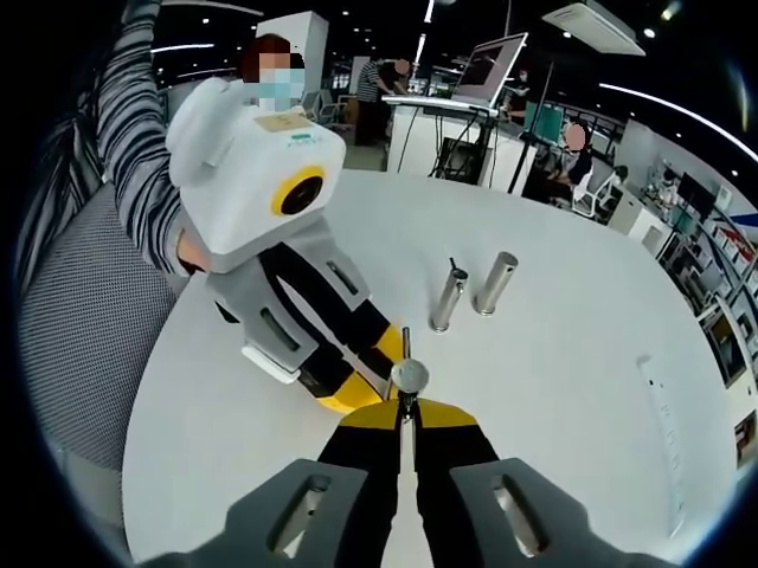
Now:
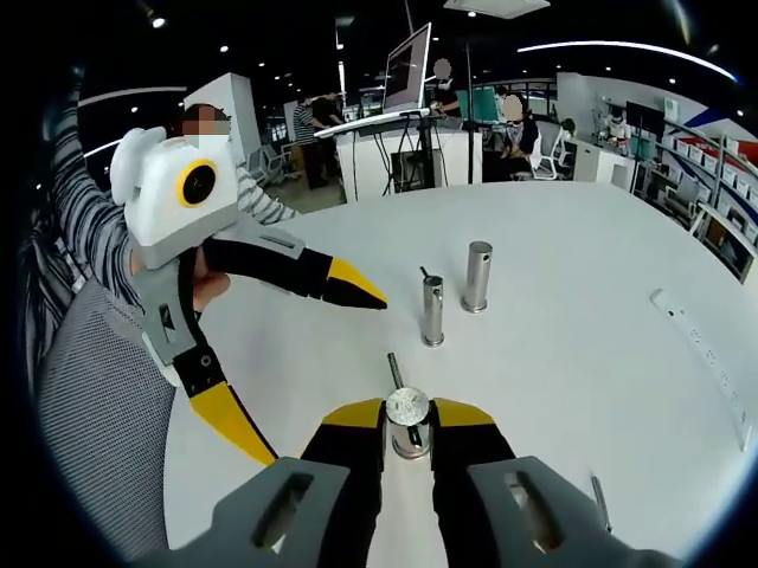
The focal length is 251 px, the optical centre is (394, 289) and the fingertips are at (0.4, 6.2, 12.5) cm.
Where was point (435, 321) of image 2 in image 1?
[446, 310]
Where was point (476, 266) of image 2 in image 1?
[498, 274]
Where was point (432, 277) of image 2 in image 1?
[460, 270]
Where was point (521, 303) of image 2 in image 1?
[525, 321]
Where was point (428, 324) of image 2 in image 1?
[439, 311]
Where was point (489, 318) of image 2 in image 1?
[493, 324]
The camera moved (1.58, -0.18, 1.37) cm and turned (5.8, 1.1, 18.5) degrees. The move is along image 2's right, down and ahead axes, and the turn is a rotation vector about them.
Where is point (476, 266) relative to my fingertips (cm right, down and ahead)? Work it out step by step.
In image 1: (498, 274)
Lens distortion: too large to triangulate
Depth ≈ 19.8 cm
Right of the camera ≈ 6.7 cm
Down from the camera ≈ -1.9 cm
Offset = (right, down, depth) − fingertips = (6.7, -1.9, 19.8) − (0.4, 6.2, 12.5) = (6.3, -8.1, 7.3) cm
Would closing now pinch that exact spot? no
